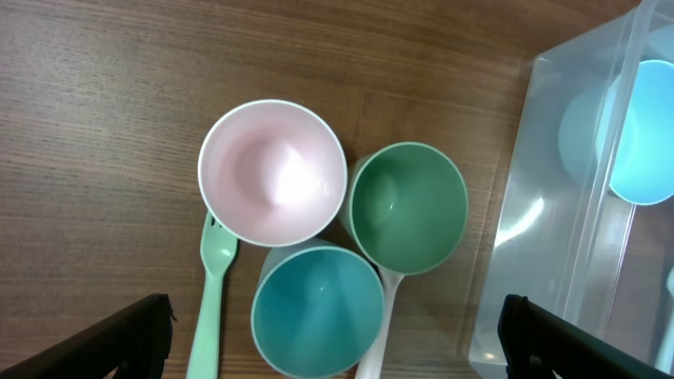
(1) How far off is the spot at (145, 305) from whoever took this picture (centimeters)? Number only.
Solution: 8
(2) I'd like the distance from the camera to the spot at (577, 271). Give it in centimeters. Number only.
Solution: 23
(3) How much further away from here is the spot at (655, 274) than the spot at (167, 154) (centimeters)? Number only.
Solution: 13
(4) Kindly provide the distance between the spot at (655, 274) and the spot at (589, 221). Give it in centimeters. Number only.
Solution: 24
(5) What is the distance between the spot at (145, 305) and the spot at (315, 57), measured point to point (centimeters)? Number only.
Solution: 22
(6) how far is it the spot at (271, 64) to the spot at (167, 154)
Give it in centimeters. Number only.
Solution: 10
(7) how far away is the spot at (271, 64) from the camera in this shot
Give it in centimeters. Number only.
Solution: 25
